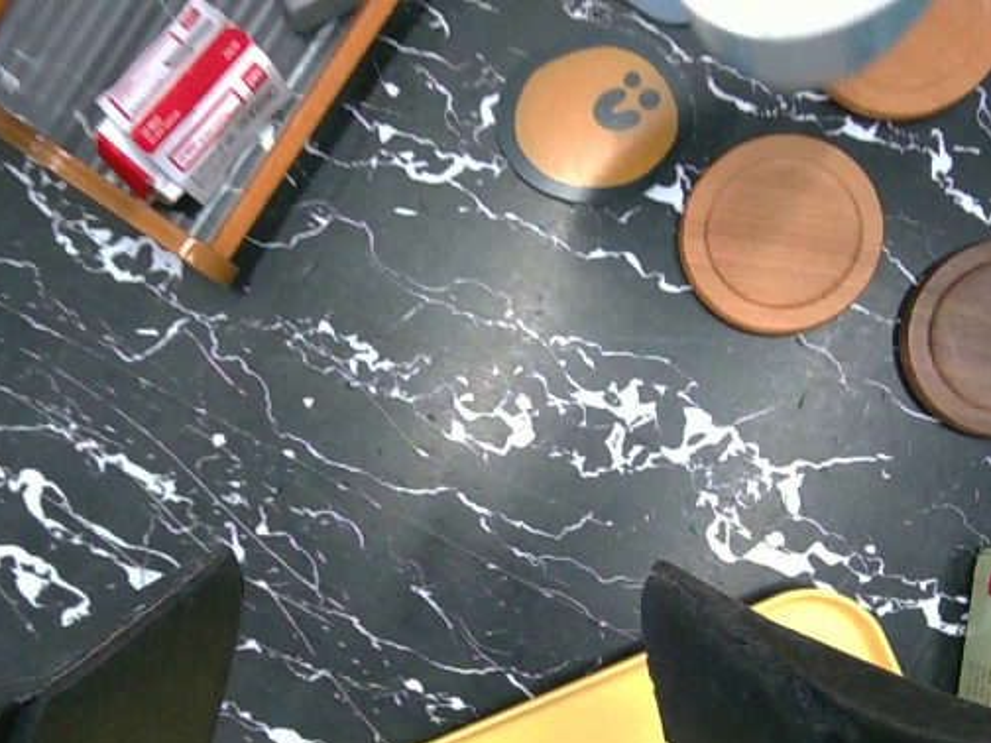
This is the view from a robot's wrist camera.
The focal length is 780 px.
Which image direction, left or right, takes a centred tool toward the light blue cup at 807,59? right
Which side should I shove the light blue cup from, left or right, so it slides out of the frame across the more distant side edge? right
Which half of the photo should I crop off to remove the orange-brown coaster at 781,234, left or right? right
